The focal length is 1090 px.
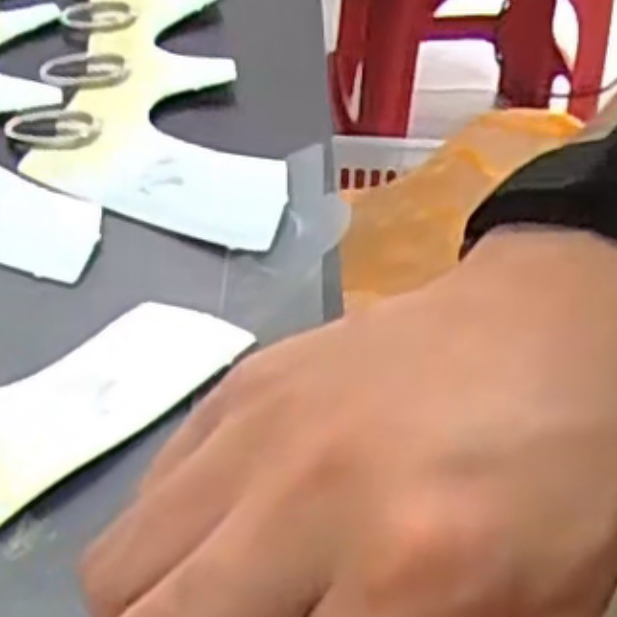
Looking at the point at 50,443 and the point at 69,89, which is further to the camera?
the point at 69,89

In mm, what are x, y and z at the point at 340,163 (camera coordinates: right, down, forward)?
(36, -164, 1266)

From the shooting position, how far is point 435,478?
0.196 metres

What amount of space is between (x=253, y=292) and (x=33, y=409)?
0.249 feet

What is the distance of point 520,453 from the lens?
0.670 ft

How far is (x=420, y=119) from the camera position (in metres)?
1.726

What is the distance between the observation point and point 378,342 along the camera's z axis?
9.17 inches

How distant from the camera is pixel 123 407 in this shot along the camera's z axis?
296mm

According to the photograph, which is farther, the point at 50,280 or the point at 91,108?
the point at 91,108

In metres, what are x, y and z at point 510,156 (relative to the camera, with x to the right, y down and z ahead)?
(0.143, -0.107, 0.790)

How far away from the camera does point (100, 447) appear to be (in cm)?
28.6

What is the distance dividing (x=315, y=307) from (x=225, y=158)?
75 mm

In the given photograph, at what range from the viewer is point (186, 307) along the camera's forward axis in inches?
12.85

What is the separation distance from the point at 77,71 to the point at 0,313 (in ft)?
0.404

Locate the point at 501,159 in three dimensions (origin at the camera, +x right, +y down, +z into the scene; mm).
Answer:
(137, -105, 792)

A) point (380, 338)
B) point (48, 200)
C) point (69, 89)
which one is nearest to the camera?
point (380, 338)

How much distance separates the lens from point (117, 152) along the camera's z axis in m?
0.378

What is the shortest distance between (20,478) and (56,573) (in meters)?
0.029

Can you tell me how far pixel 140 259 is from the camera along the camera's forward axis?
1.137 ft

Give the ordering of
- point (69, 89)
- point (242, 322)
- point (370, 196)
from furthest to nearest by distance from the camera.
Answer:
point (370, 196), point (69, 89), point (242, 322)

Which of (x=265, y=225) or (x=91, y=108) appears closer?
(x=265, y=225)

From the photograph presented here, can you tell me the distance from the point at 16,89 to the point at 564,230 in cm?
23.6

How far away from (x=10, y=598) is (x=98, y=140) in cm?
17.9
